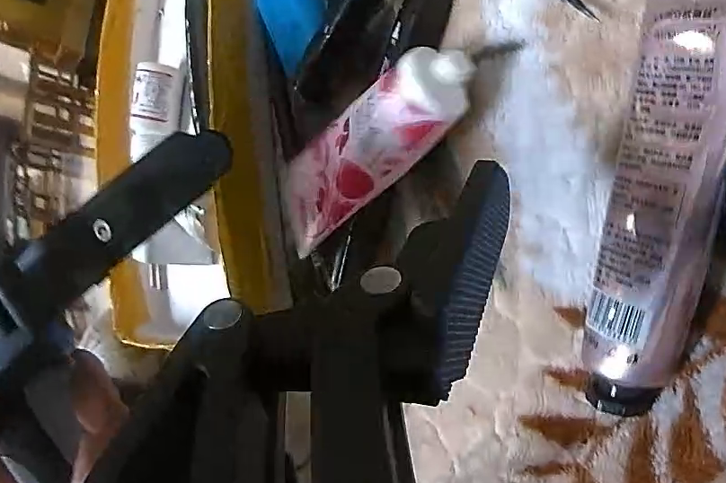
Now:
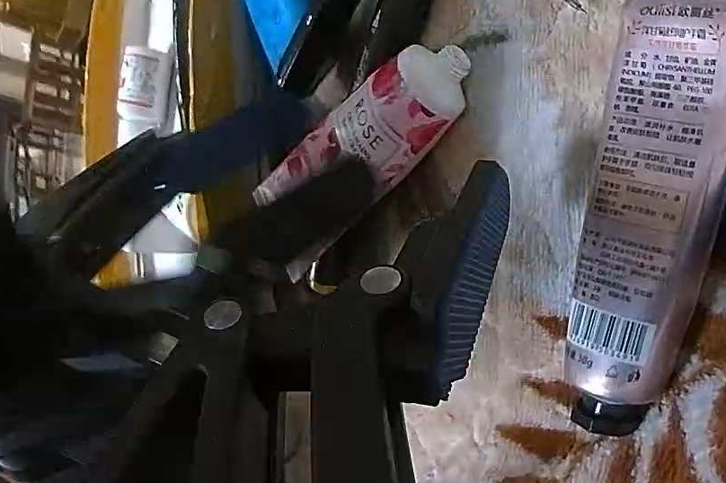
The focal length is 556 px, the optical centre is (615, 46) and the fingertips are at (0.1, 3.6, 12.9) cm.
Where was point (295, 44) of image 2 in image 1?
[311, 55]
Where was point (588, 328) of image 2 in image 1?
[606, 315]
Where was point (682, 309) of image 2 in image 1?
[687, 296]
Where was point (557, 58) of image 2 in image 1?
[572, 64]
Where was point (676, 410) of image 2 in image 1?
[689, 389]
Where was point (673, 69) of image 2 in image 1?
[679, 70]
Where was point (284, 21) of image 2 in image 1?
[301, 35]
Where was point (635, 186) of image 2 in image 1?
[643, 180]
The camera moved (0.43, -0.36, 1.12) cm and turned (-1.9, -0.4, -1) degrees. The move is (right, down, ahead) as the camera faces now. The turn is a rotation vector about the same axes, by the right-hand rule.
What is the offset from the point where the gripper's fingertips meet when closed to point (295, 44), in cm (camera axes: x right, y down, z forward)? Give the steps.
In image 1: (311, 55)
Lens distortion: too large to triangulate
Depth ≈ 17.2 cm
Right of the camera ≈ -11.2 cm
Down from the camera ≈ -0.1 cm
Offset = (right, down, depth) − fingertips = (-11.2, -0.1, 17.2) − (0.1, 3.6, 12.9) = (-11.3, -3.7, 4.3) cm
Between the fingers? no
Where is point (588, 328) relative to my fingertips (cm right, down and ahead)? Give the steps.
In image 1: (606, 315)
Lens distortion: too large to triangulate
Depth ≈ 11.6 cm
Right of the camera ≈ -0.6 cm
Down from the camera ≈ 6.5 cm
Offset = (right, down, depth) − fingertips = (-0.6, 6.5, 11.6) − (0.1, 3.6, 12.9) = (-0.7, 2.9, -1.3) cm
Between the fingers? no
